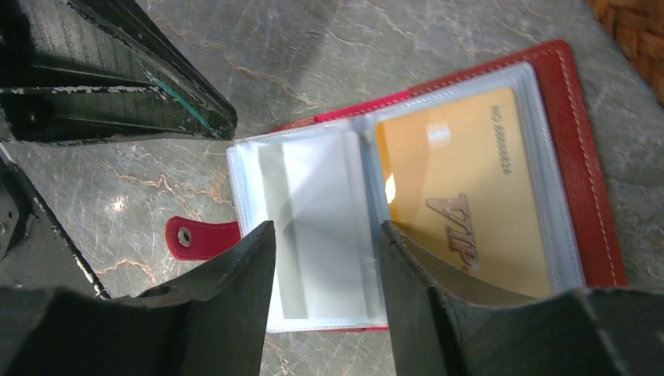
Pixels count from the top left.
Query: To get the gold card at <450, 145> out of the picture by the shortest sideways route, do I slide it right or left?
Result: right
Query: If I push the wicker basket at <630, 19> from its left side, will it move away from the centre or toward the centre of the photo?
Result: away from the centre
Query: Which direction in the picture, right or left, would the gold card at <450, 145> travel if it were pushed directly away from the gripper?
Result: right
